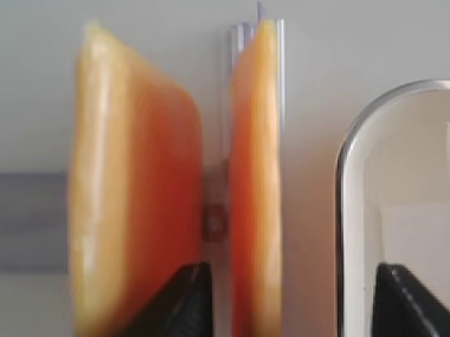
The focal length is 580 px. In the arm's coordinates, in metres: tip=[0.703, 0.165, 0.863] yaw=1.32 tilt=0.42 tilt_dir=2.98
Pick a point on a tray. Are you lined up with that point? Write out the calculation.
Tray: at (348, 250)
Going straight down, the gripper lands at: (292, 287)
Error right in the picture ~ 0.017 m
Error up in the picture ~ -0.001 m
Picture right, in the arm's axes = (cos(yaw), sin(yaw)) = (cos(1.32), sin(1.32)) = (0.248, 0.969)
Picture up, in the arm's axes = (-sin(yaw), cos(yaw)) = (-0.969, 0.248)
Move = error right * picture right + error up * picture up = 0.017 * (0.248, 0.969) + (-0.001) * (-0.969, 0.248) = (0.005, 0.016) m
New position = tip + move = (0.703, 0.165) + (0.005, 0.016) = (0.708, 0.181) m
Distance to move = sqrt(0.005**2 + 0.016**2) = 0.017 m
Lined up (within 0.02 m)? 0.017 < 0.02, so yes
